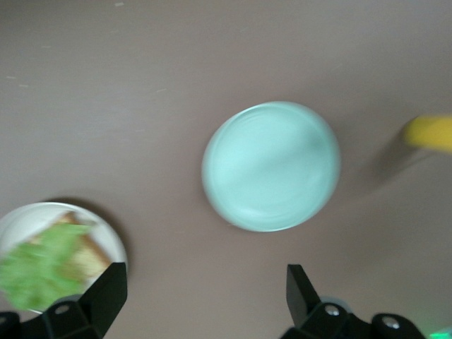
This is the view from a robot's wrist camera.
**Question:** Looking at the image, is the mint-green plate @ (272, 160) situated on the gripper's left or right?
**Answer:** Right.

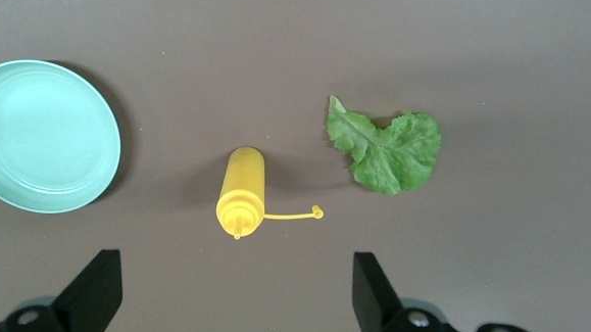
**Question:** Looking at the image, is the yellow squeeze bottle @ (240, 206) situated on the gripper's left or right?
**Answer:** Left.

